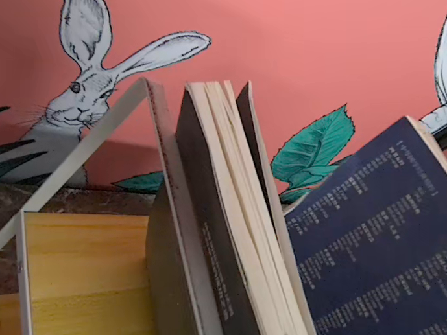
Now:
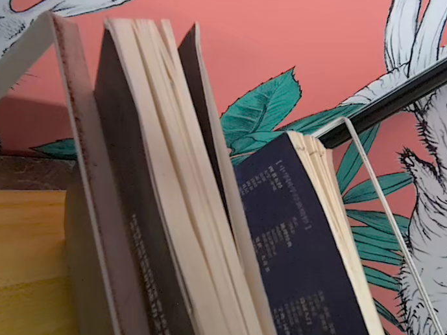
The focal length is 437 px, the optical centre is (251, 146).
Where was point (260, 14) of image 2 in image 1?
[311, 59]
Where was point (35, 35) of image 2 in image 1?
[130, 92]
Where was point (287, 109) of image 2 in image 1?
[342, 144]
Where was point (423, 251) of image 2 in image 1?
out of view
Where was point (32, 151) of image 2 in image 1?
[113, 186]
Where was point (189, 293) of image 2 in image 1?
[244, 272]
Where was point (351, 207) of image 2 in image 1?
hidden
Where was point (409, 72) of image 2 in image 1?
out of view
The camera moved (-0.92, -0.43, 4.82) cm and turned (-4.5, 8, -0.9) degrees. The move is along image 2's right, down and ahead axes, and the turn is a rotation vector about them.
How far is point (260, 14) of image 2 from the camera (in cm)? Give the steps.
Same point in image 1: (311, 59)
Lens distortion: small, but non-square pixels can throw off triangulation
Estimated depth ≈ 51.0 cm
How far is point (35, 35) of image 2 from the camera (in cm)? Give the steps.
Same point in image 1: (130, 92)
Lens distortion: small, but non-square pixels can throw off triangulation
Estimated depth ≈ 17.2 cm
